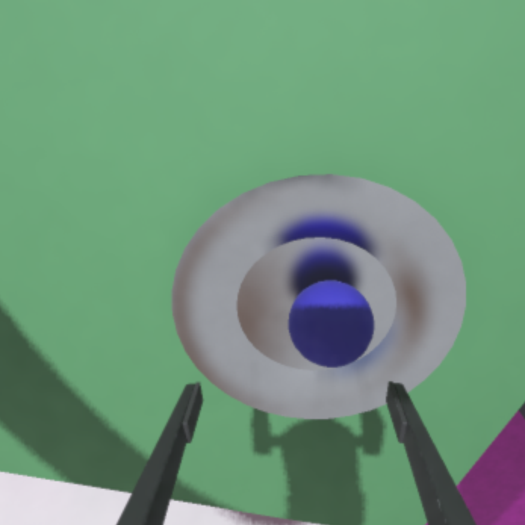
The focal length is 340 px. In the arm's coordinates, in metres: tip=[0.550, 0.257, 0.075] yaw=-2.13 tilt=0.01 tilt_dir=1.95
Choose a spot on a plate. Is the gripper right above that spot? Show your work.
Plate: at (300, 250)
Where the gripper would land: (294, 262)
Gap right in the picture: about 0.004 m
Gap up in the picture: about 0.008 m
Picture right, in the arm's axes = (cos(yaw), sin(yaw)) = (cos(-2.13), sin(-2.13)) = (-0.531, -0.848)
Picture up, in the arm's axes = (-sin(yaw), cos(yaw)) = (0.848, -0.531)
Move = gap right * picture right + gap up * picture up = 0.004 * (-0.531, -0.848) + 0.008 * (0.848, -0.531) = (0.005, -0.008) m
Target = tip + move = (0.550, 0.257) + (0.005, -0.008) = (0.555, 0.249) m
Length of the move = sqrt(0.005^2 + (-0.008)^2) = 0.009 m
Lined up (within 0.02 m)? 0.009 < 0.02, so yes
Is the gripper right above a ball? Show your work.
Ball: at (330, 324)
Where the gripper would land: (294, 262)
Gap right in the picture: about 0.020 m
Gap up in the picture: about -0.015 m
Picture right, in the arm's axes = (cos(yaw), sin(yaw)) = (cos(-2.13), sin(-2.13)) = (-0.531, -0.848)
Picture up, in the arm's axes = (-sin(yaw), cos(yaw)) = (0.848, -0.531)
Move = gap right * picture right + gap up * picture up = 0.020 * (-0.531, -0.848) + (-0.015) * (0.848, -0.531) = (-0.023, -0.009) m
Target = tip + move = (0.550, 0.257) + (-0.023, -0.009) = (0.527, 0.248) m
Length of the move = sqrt((-0.023)^2 + (-0.009)^2) = 0.025 m
Lined up (within 0.02 m)? 0.025 >= 0.02, so no
